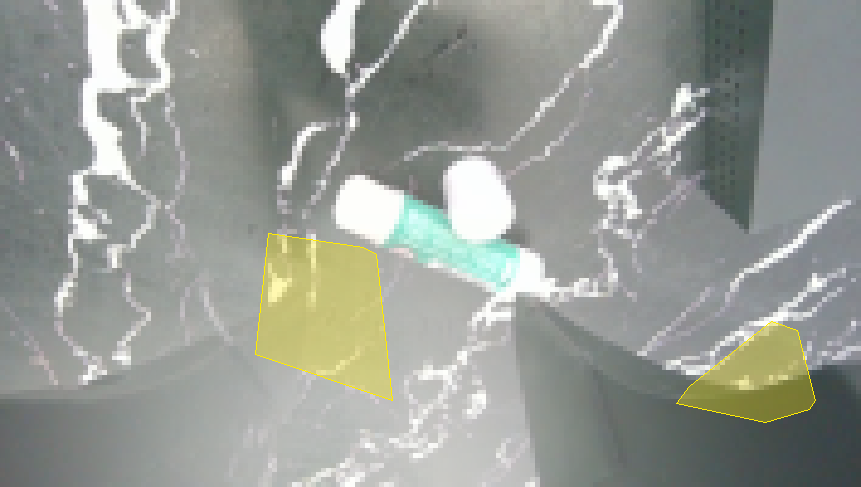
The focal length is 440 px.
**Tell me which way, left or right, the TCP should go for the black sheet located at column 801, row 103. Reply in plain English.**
Relative to the gripper, the black sheet located at column 801, row 103 is on the right.

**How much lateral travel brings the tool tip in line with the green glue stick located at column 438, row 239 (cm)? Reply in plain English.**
The left/right gap between the gripper fingers and the green glue stick located at column 438, row 239 measures 1.0 centimeters right.

